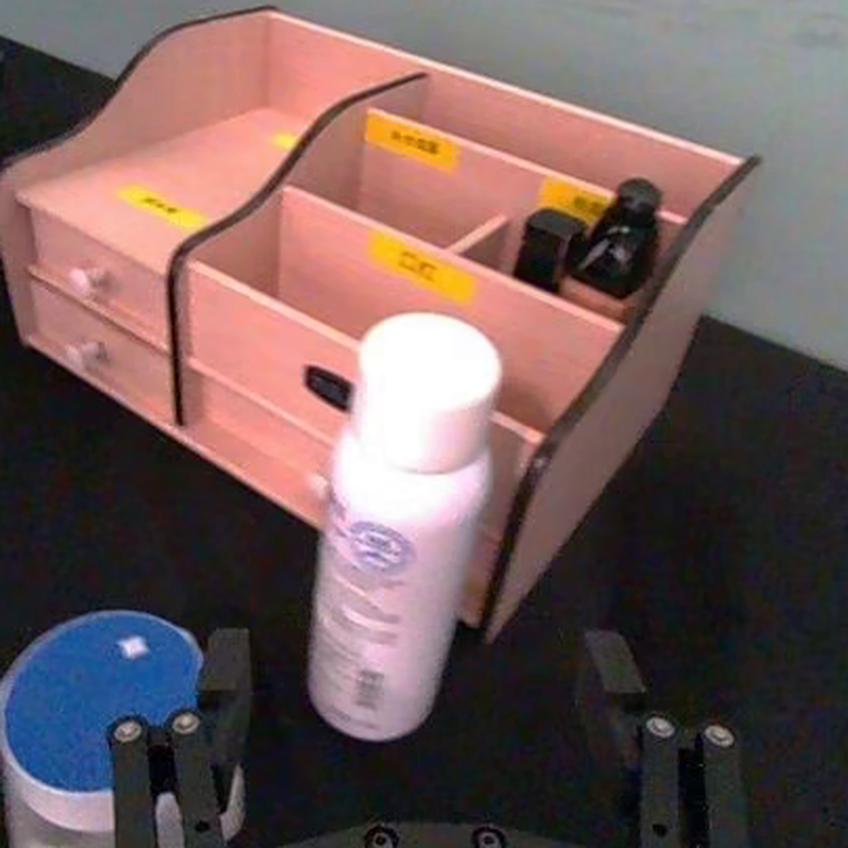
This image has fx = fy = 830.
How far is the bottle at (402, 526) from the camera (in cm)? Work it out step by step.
Real size ≈ 4.0 cm
Opposite edges: (328, 514), (475, 539)
Size in pixels = √((475 − 328)² + (539 − 514)²) = 149 px
Distance from the camera = focal length × real size ÷ size in pixels = 830 × 4.0 ÷ 149 = 22.3 cm
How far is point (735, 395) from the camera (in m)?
0.451
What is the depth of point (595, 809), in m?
0.264
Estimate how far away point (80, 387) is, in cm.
39.8
